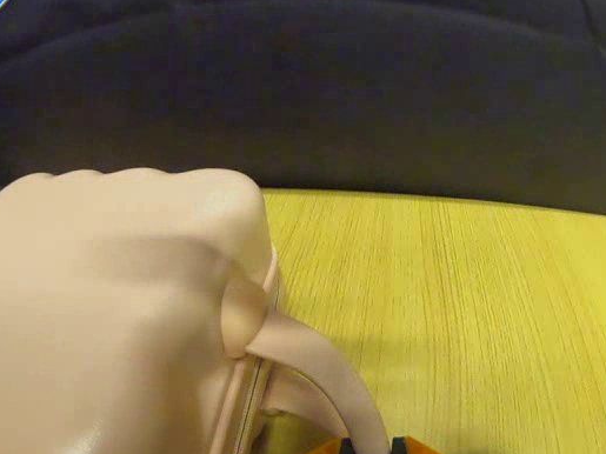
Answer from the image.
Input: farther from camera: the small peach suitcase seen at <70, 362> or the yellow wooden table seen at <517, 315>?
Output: the yellow wooden table
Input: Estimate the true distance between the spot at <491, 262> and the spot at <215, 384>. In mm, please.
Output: roughly 292 millimetres
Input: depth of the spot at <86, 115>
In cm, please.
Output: roughly 37.2 centimetres
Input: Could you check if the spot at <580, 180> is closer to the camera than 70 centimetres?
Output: yes
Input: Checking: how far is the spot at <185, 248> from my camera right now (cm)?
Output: roughly 14.9 centimetres
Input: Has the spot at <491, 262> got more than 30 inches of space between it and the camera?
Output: no
